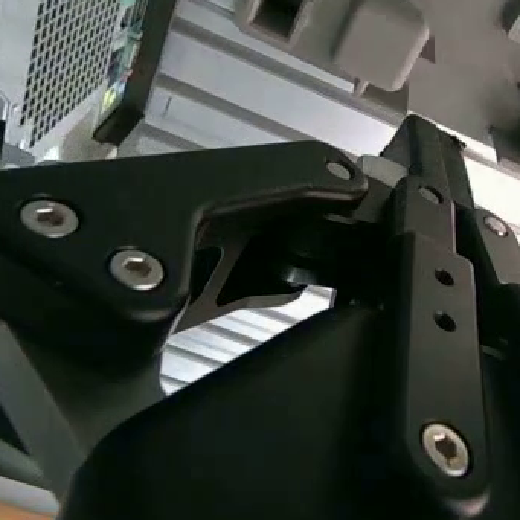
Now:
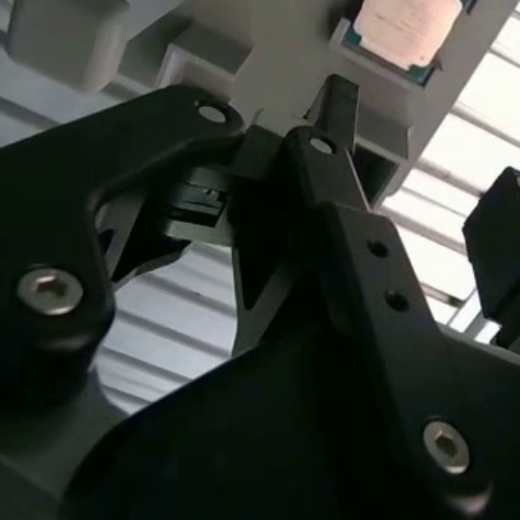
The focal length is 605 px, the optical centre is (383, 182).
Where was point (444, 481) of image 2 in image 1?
on the gripper
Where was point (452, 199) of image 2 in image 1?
out of view
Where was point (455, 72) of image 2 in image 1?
out of view
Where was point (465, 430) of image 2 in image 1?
on the gripper
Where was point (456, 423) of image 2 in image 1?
on the gripper
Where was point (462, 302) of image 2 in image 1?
out of view
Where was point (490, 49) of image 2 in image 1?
out of view
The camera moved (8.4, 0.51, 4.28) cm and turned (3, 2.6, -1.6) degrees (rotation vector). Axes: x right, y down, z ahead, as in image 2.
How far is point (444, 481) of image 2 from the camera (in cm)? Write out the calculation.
In image 1: it moves with the camera, so can't triangulate
Depth by eye ≈ 5.8 cm
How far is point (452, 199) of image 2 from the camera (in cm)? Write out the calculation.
In image 1: out of view, so can't triangulate
Depth by eye ≈ 36.5 cm
